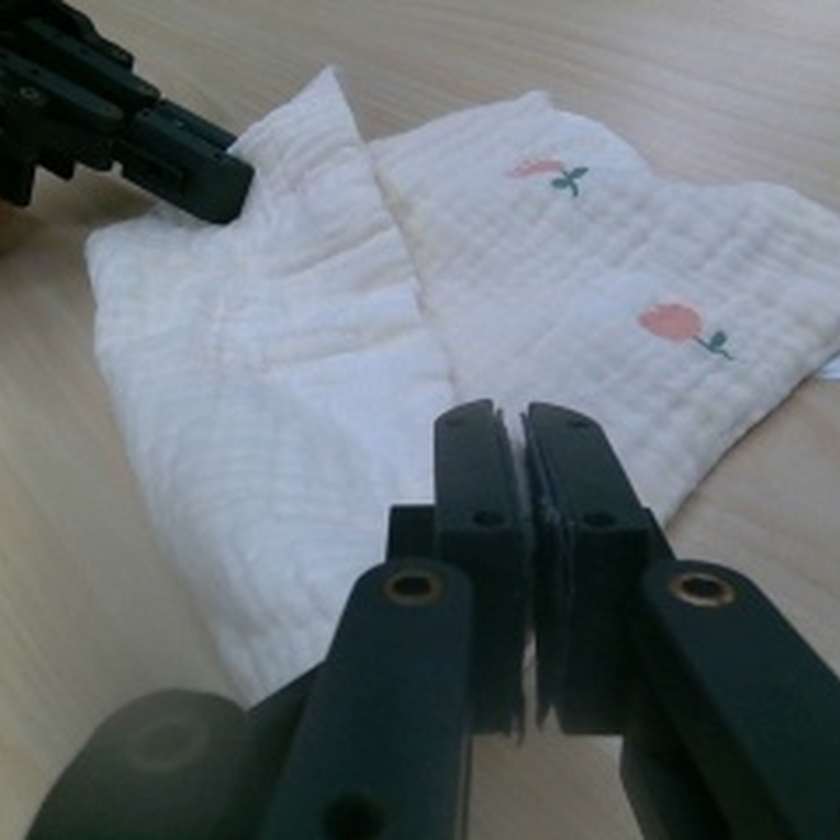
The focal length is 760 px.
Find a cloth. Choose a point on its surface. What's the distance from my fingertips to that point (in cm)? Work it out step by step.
Where the fingertips would meet: pixel (503, 463), depth ≈ 11.2 cm
Cloth: pixel (453, 264), depth ≈ 23.7 cm
Ahead = object depth - fingertip depth = 23.7 - 11.2 = 12.5 cm
Right of the fingertips ≈ -0.6 cm
Down from the fingertips ≈ -5.5 cm
Distance = sqrt(ahead^2 + right^2 + down^2) = sqrt(12.5^2 + (-0.6)^2 + (-5.5)^2) = 13.7 cm
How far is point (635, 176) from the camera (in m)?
0.25
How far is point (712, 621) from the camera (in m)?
0.06
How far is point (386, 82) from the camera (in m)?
0.32
